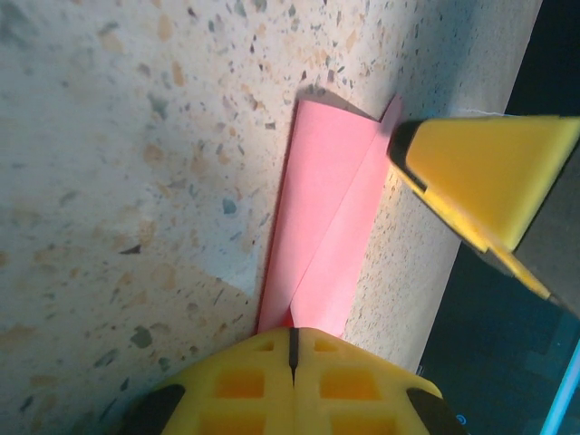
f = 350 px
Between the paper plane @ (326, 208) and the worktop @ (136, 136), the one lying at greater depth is the paper plane.
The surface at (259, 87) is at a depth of 63 mm.
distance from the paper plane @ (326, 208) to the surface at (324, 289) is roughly 31 mm
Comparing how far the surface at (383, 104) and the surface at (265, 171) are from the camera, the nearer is the surface at (265, 171).
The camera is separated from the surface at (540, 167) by 87 mm.
